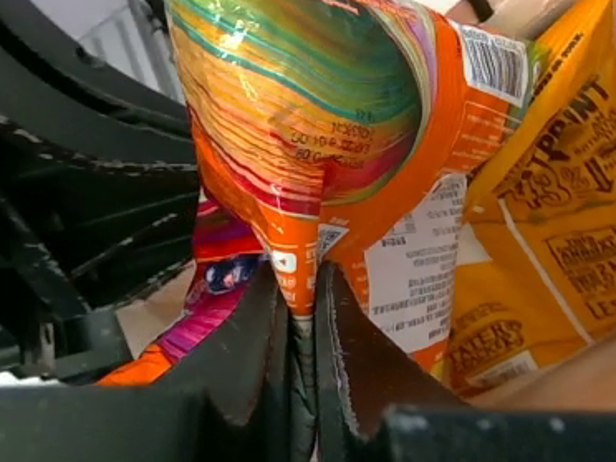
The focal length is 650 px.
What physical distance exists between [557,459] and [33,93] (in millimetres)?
134

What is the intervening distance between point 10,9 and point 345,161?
8.3 cm

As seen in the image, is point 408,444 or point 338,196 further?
point 338,196

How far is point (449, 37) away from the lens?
0.148 m

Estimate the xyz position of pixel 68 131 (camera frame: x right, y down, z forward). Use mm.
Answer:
(-53, -22, 144)

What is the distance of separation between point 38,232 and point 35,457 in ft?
0.449

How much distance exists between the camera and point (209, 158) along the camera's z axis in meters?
0.125

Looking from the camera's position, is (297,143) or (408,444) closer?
(408,444)

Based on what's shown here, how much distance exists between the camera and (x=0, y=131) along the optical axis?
12.8cm

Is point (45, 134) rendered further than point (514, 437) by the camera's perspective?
Yes

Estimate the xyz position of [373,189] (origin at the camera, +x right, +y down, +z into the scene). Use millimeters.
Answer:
(14, -9, 138)

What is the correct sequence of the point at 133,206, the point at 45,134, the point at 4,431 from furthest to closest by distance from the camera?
the point at 133,206
the point at 45,134
the point at 4,431

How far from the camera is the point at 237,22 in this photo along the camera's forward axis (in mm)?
106

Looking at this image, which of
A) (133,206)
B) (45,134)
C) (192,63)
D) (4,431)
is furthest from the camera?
(133,206)

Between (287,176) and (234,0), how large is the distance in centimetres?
3.1

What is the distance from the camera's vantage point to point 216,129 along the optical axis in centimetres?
11.7

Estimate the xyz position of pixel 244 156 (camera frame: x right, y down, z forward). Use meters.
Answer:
(-0.011, -0.013, 0.116)

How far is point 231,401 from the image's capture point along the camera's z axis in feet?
0.239

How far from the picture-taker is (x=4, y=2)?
5.53 inches

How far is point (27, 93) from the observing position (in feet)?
0.446

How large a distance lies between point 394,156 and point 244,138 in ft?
0.126

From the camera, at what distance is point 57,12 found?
0.574 meters
